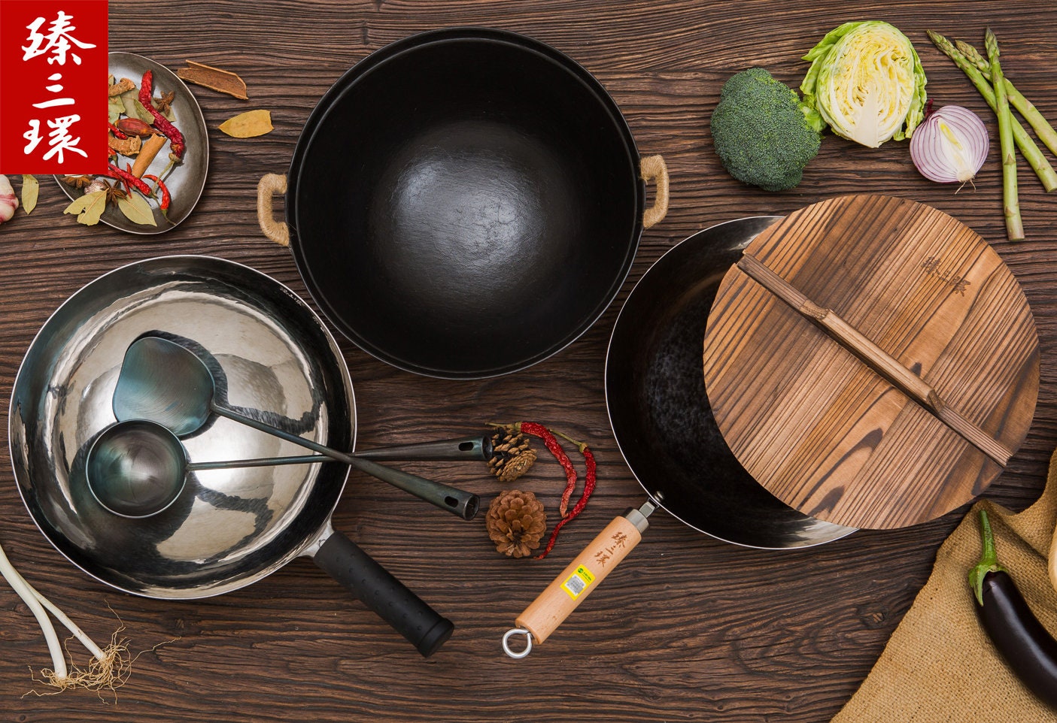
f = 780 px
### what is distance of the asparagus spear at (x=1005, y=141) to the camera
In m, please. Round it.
Close to 0.81 metres.

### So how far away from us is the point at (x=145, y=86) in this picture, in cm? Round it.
Looks like 78 centimetres.

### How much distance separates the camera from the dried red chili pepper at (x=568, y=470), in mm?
About 779 millimetres.

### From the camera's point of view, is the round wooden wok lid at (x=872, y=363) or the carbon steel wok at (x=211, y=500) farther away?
I think the carbon steel wok.

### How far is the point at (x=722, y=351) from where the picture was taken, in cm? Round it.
The depth is 62 centimetres.

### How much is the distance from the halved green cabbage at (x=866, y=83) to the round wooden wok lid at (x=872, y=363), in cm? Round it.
About 32 centimetres apart.

